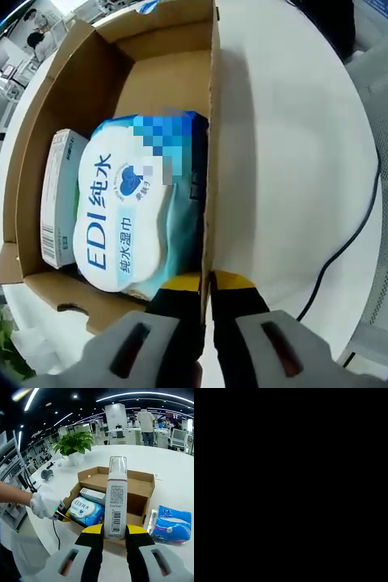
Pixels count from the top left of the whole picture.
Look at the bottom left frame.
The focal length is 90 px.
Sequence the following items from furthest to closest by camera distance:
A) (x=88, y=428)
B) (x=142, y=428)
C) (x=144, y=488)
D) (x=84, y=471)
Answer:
1. (x=88, y=428)
2. (x=142, y=428)
3. (x=84, y=471)
4. (x=144, y=488)

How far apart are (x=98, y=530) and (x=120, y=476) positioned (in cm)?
7.2

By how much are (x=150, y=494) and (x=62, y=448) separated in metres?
0.729

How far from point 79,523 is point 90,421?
6516 millimetres

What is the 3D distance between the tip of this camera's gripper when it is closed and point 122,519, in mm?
35

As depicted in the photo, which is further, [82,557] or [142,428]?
[142,428]

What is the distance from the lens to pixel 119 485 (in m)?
0.104

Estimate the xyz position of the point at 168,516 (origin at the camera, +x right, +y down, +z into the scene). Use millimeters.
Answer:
(198, 91, 168)

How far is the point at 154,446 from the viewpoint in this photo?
7.267 ft

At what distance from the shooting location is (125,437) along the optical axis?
8.767ft

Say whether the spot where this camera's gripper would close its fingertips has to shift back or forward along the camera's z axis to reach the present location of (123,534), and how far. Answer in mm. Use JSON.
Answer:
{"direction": "back", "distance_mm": 36}

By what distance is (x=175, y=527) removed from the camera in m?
0.133

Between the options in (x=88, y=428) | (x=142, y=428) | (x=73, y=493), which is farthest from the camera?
(x=88, y=428)

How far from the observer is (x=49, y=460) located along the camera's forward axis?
73.23 inches

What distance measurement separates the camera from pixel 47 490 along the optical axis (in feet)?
0.637

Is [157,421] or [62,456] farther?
[157,421]

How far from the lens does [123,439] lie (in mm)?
3721

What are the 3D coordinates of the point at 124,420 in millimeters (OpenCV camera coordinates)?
(1500, -4154, 4062)

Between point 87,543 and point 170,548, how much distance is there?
10.85 inches

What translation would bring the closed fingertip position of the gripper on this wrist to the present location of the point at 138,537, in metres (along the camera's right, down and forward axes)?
(0.005, -0.005, -0.057)

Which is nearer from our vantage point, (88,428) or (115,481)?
(115,481)

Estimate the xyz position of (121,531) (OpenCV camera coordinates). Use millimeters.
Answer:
(28, 56, 88)

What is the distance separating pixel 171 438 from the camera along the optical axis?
1.285 metres

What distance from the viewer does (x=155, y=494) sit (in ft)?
1.000

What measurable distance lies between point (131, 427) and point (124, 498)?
18.620ft

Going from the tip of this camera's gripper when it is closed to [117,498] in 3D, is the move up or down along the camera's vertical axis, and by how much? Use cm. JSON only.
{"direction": "up", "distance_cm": 4.2}

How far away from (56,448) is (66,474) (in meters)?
0.261
